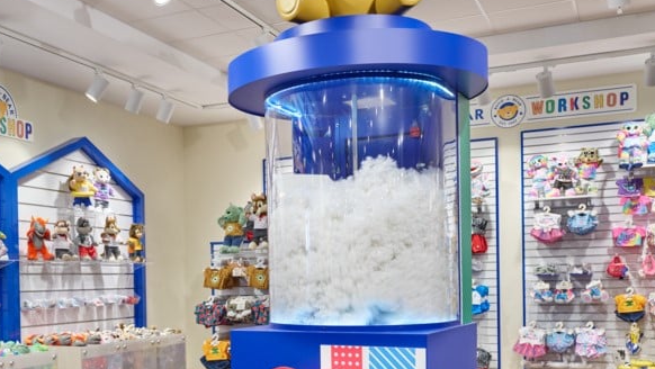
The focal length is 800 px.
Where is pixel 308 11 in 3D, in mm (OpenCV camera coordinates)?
(-86, -747, 3526)

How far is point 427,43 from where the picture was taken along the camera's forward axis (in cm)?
331

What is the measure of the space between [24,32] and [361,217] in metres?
3.43

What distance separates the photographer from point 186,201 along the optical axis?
9.27 meters

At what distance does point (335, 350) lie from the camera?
11.1 ft

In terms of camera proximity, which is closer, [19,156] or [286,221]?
[286,221]

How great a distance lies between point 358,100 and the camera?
11.4 feet

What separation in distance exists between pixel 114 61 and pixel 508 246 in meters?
4.08

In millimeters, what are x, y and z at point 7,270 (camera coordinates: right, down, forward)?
(-2612, 700, 6270)

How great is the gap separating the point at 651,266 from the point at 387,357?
4.74m

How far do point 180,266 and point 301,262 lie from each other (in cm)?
581

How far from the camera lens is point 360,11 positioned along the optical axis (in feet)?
11.6

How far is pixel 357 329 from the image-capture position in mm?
3397

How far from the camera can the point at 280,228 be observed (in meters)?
3.57

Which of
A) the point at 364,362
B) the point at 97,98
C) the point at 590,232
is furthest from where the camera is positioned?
the point at 590,232

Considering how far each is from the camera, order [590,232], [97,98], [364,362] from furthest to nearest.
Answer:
[590,232]
[97,98]
[364,362]

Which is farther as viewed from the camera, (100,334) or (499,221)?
(499,221)

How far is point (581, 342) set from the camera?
742cm

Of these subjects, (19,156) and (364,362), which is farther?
(19,156)

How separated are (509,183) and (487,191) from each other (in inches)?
8.5

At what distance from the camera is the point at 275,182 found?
3.65 m

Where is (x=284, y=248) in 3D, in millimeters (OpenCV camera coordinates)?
(-194, 283, 3554)

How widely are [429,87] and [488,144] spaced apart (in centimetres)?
458
